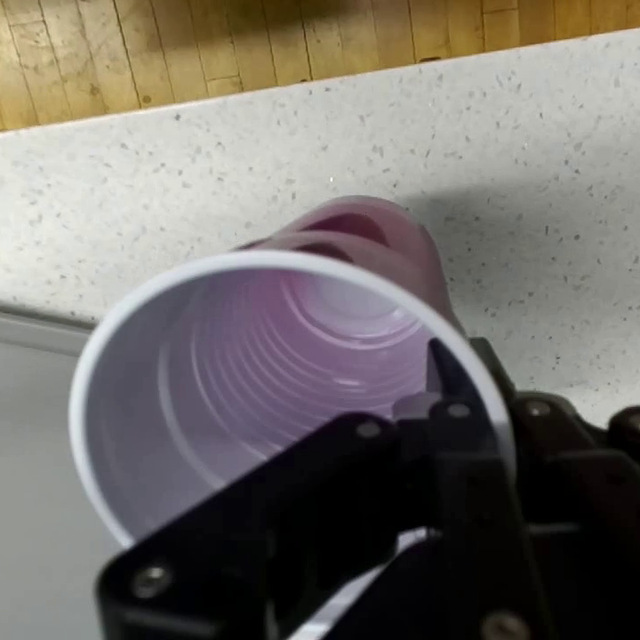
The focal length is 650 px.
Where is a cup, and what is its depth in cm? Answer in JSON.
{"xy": [184, 398], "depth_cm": 18.2}
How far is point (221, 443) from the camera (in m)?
0.188
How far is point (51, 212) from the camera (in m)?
0.286
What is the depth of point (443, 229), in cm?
29.4
